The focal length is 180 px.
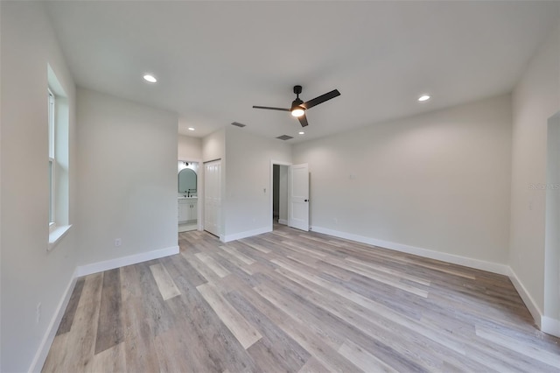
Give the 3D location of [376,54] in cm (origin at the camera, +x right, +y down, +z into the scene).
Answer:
(104, -141, 196)

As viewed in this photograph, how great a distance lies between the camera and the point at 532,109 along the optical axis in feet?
6.84

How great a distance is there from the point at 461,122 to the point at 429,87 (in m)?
1.14

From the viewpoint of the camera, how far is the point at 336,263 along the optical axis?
3180mm

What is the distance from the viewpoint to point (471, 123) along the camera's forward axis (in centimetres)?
304

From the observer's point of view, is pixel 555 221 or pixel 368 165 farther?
pixel 368 165

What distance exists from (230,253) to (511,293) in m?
4.16

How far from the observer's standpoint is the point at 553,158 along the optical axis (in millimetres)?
1769

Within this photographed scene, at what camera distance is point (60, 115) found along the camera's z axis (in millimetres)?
2244

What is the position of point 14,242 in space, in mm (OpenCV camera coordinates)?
(-1608, 342, 1107)

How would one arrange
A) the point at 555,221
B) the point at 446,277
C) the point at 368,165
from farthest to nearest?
the point at 368,165 → the point at 446,277 → the point at 555,221

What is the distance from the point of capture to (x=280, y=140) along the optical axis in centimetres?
553

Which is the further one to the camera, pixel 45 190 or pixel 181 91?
pixel 181 91

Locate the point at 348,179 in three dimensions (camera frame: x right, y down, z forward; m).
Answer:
(1.74, -0.17, 4.64)

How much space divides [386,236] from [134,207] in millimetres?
4974

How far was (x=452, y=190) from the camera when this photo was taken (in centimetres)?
322

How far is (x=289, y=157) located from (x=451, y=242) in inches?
169

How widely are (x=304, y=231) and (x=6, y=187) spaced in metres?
5.05

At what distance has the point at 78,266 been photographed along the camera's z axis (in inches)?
106

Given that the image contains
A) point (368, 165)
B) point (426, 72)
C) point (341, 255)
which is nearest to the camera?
point (426, 72)

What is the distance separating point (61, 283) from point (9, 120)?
1848 mm

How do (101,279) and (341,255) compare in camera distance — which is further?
(341,255)

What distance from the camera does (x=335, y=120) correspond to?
3873 mm
